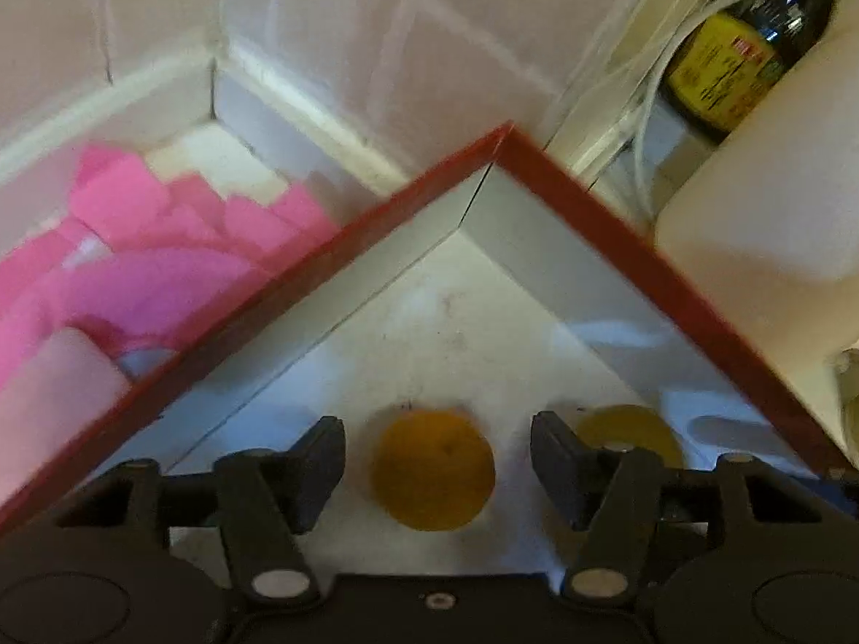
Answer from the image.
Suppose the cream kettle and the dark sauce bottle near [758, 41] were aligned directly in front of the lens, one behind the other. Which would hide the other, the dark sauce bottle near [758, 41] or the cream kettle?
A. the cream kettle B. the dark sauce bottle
A
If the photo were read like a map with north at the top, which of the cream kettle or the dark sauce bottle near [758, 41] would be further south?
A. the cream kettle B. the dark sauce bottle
A
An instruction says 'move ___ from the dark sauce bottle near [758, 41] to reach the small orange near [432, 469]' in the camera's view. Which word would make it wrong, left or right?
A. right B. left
A
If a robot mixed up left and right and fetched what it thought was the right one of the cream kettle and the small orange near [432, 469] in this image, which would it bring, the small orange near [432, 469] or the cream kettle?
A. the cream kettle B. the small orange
B
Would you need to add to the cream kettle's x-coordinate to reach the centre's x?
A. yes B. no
B
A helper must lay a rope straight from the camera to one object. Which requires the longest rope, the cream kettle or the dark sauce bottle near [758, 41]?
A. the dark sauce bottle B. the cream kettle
A
